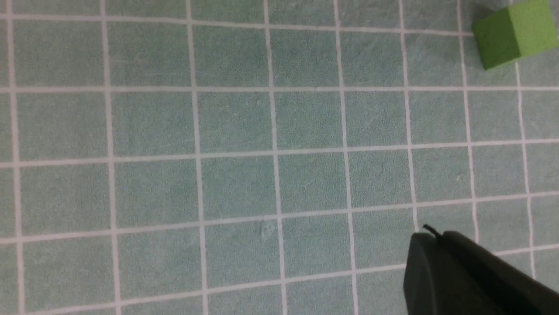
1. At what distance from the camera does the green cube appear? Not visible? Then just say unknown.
258 millimeters
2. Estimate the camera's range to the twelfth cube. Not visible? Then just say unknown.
unknown
